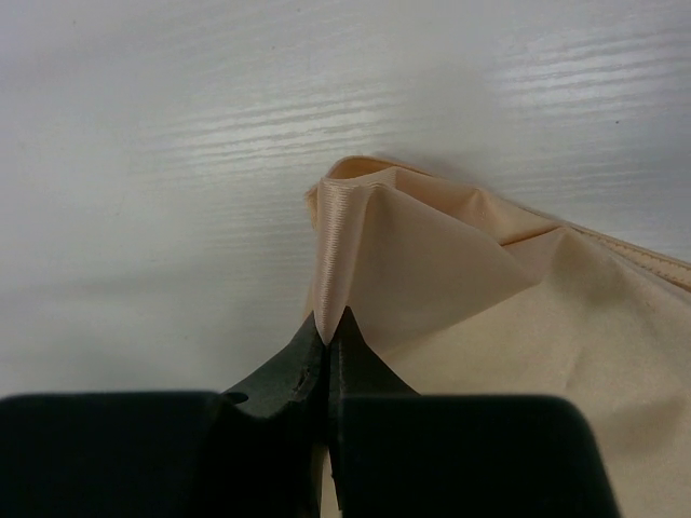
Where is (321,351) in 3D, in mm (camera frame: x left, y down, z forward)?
(6, 21, 103)

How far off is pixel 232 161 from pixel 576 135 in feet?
0.448

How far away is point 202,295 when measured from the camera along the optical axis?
0.691 feet

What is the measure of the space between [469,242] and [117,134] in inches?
6.45

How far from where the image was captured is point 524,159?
15.9 centimetres

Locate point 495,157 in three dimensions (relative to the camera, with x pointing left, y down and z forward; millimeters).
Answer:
(-56, -40, 161)

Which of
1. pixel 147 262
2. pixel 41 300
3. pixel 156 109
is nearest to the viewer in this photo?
pixel 156 109

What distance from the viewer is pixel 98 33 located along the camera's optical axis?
18.2 cm

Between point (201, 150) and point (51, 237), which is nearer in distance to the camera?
point (201, 150)

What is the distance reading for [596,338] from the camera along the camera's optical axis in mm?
165

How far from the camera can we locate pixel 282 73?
0.170 meters

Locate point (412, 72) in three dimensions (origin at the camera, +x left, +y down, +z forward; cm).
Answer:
(-2.4, -7.1, 15.9)

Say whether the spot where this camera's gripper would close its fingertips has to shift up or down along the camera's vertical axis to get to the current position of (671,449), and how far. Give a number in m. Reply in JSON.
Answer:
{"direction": "down", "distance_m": 0.059}

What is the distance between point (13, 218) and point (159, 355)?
106 mm

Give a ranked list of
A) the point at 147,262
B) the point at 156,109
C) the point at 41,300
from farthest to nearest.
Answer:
1. the point at 41,300
2. the point at 147,262
3. the point at 156,109

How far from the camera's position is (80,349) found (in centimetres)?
24.1

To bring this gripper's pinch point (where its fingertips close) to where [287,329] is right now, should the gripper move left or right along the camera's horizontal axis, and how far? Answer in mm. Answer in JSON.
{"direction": "left", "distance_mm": 23}

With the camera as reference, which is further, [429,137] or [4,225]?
[4,225]

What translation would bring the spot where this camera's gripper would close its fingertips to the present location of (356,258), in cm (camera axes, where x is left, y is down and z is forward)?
(-0.8, -2.0, -0.1)

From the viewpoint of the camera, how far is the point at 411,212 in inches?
5.75

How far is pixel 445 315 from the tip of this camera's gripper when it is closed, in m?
0.050

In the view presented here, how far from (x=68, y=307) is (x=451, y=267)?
0.685 ft

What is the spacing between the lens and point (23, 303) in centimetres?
24.1

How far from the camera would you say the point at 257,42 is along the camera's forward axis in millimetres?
168

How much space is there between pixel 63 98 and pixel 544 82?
8.15 inches

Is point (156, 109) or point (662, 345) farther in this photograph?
point (156, 109)

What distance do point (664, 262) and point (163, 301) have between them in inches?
8.72
